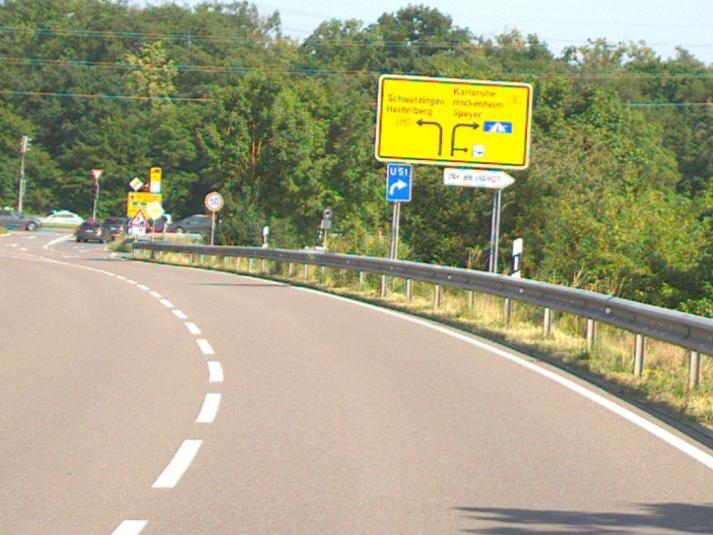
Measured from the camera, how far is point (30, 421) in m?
24.1

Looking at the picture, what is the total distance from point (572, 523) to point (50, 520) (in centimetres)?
261

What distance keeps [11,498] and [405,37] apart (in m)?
50.7

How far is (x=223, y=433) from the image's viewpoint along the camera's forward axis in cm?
2281

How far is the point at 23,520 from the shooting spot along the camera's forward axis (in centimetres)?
1641

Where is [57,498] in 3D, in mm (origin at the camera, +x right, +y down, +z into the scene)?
(-1608, 1235, 17792)

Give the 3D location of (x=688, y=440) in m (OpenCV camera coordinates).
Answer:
(2.26, 1.17, 22.26)

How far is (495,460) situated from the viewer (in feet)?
66.9

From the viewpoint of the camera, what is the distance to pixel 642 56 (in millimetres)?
68283

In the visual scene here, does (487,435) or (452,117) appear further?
(452,117)

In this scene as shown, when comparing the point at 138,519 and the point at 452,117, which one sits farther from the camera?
the point at 452,117

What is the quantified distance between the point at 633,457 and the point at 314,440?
246 centimetres

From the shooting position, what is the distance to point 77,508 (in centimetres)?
1715

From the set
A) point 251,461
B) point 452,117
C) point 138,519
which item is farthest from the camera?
point 452,117

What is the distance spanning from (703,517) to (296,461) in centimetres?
409

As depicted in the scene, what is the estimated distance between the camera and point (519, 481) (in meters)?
18.8

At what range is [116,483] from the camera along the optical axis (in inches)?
727

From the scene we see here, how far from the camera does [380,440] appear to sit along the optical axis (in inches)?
876

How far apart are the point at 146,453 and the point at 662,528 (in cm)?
552

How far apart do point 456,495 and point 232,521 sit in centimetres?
200

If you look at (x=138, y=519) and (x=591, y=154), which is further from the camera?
(x=591, y=154)

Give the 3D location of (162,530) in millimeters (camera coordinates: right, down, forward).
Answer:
(-935, 1263, 15917)

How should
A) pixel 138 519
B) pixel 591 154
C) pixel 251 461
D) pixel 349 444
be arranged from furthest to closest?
1. pixel 591 154
2. pixel 349 444
3. pixel 251 461
4. pixel 138 519
